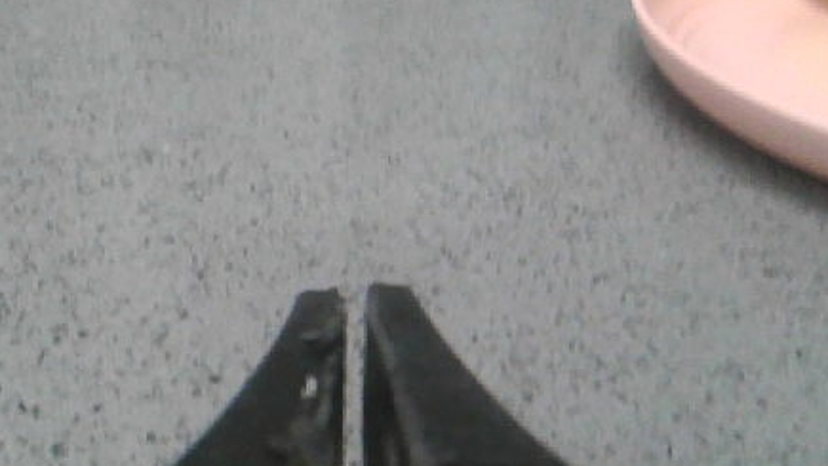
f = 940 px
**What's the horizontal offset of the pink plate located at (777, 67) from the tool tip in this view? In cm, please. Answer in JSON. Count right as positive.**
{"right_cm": 15.1}

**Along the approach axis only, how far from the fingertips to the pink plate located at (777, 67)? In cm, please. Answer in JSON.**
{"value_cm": 21.4}

